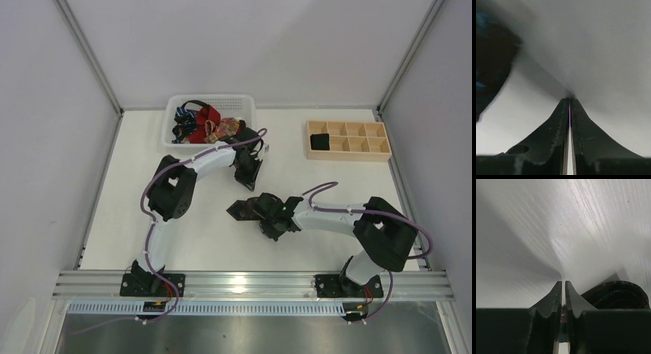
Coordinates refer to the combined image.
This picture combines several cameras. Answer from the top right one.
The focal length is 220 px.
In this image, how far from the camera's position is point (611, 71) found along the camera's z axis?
13.2 centimetres

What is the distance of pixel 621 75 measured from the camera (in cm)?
13.2

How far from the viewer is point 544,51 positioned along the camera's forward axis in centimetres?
13.9

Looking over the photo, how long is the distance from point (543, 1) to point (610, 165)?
0.104 m

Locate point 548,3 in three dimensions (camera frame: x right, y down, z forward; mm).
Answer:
(-8, -45, 121)

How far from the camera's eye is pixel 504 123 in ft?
0.637

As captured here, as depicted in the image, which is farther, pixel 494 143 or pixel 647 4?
pixel 494 143

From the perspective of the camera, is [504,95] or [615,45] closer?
[615,45]

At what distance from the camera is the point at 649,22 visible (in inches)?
4.33

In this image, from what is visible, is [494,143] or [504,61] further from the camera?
[494,143]

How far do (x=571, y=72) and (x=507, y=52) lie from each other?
4.2cm

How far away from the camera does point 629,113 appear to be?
0.146m

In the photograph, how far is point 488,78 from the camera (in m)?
0.141

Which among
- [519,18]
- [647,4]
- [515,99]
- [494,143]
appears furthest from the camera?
[494,143]

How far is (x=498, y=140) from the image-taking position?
21.4 cm

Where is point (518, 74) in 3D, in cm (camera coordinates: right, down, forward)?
(-3.2, -0.9, 15.6)

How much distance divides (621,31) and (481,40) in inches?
3.24

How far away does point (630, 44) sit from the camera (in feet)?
0.393

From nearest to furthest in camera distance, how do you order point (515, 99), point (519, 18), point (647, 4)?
point (647, 4) → point (519, 18) → point (515, 99)

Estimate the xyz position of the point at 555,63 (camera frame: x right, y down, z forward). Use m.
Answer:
(-0.005, -0.015, 0.142)

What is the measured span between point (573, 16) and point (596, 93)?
0.168 feet

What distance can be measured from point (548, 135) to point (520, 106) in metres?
0.089

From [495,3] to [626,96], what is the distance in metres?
0.097
